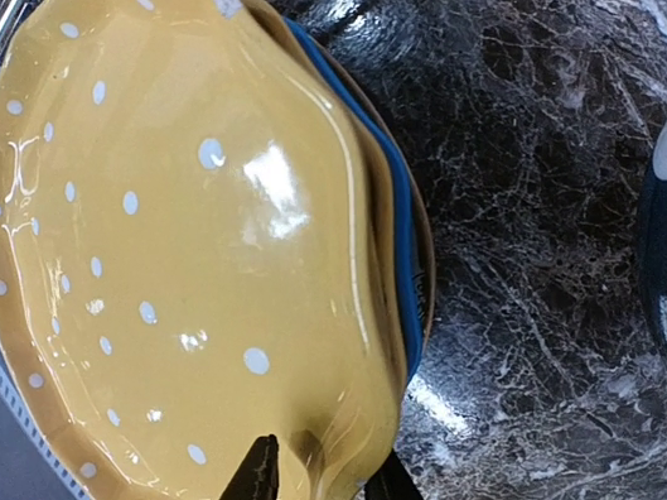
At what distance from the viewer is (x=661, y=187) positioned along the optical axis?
0.083m

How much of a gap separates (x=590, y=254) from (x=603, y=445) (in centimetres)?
8.2

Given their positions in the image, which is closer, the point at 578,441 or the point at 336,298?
the point at 336,298

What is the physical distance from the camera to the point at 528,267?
14.2 centimetres

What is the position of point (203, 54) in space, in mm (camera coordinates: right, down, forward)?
(-30, -45, 90)

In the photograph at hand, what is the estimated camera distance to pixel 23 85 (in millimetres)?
125

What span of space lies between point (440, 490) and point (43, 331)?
189 mm

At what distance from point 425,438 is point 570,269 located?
9.0 centimetres

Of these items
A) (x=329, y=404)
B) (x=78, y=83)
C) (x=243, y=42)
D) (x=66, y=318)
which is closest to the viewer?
(x=243, y=42)

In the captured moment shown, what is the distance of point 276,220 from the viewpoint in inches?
3.49

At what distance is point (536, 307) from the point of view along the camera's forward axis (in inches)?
5.67

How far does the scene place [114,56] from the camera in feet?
0.349

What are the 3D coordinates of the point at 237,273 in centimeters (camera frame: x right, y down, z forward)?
(-2.2, 0.5, 9.8)

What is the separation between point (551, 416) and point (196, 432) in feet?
0.431

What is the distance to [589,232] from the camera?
0.436 ft

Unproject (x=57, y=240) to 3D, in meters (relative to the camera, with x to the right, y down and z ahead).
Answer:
(-0.102, -0.003, 0.137)

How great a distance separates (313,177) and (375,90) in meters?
0.086

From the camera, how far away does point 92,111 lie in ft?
0.378

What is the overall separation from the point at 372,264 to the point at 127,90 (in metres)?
0.086

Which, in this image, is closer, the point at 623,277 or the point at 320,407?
the point at 320,407

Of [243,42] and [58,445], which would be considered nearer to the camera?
[243,42]

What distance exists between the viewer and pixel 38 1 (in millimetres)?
199

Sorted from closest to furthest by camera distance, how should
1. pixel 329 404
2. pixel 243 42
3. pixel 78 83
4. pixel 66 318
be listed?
1. pixel 243 42
2. pixel 329 404
3. pixel 78 83
4. pixel 66 318
